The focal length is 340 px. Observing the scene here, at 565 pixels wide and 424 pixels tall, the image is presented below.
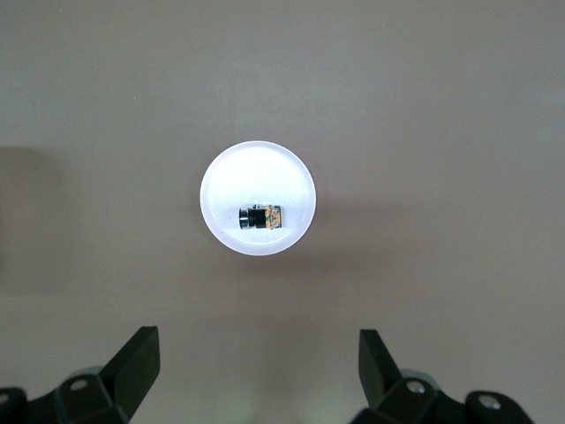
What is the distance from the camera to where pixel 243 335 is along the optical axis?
0.609 m

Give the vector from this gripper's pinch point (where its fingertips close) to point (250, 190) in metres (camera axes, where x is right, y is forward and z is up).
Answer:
(-0.045, 0.397, 0.098)

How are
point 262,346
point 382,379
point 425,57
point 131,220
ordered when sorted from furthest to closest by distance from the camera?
point 262,346
point 131,220
point 425,57
point 382,379

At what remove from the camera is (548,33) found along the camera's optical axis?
1.668ft

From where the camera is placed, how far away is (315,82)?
527 mm

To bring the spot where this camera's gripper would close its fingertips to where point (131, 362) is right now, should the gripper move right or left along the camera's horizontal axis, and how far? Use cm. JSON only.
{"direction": "left", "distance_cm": 4.5}

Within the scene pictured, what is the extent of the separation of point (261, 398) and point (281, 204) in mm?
368

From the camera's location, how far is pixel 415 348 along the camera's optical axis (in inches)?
23.90

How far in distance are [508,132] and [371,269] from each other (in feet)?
1.014

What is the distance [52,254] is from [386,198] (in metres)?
0.577

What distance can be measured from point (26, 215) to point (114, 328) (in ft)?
0.803

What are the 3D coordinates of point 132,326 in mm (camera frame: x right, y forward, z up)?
(-273, 610, -203)

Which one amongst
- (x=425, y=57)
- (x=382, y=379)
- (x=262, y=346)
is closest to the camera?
(x=382, y=379)

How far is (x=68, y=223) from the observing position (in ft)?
1.889

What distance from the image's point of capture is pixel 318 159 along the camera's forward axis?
1.806ft

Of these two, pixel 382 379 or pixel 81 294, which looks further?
pixel 81 294

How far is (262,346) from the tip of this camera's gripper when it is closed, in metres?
0.484

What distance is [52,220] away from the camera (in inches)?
22.63

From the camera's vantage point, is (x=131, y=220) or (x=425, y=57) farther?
(x=131, y=220)

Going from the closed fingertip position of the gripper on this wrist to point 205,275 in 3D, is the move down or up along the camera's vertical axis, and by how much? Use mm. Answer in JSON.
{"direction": "down", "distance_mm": 47}

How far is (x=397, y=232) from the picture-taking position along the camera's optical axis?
1.869 feet

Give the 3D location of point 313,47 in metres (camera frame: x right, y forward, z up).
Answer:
(0.044, 0.517, 0.253)

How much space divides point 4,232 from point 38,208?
0.077 metres

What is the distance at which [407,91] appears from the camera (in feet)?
1.731

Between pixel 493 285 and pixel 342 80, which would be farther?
pixel 493 285

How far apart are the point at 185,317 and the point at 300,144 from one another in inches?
14.24

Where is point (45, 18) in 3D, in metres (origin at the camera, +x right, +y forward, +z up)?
(-0.363, 0.515, 0.295)
